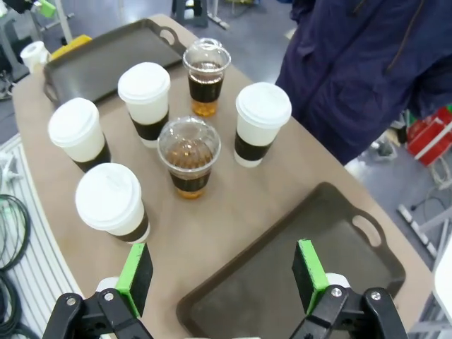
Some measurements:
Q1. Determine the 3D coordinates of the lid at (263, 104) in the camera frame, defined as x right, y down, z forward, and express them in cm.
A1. (5.7, -11.3, 38.7)

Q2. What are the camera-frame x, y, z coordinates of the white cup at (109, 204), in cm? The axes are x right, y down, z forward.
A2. (-14.3, 3.4, 28.9)

